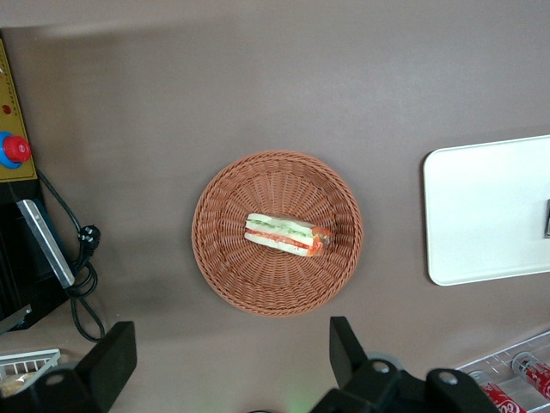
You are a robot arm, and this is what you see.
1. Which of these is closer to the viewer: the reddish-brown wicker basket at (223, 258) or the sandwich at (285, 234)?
The sandwich
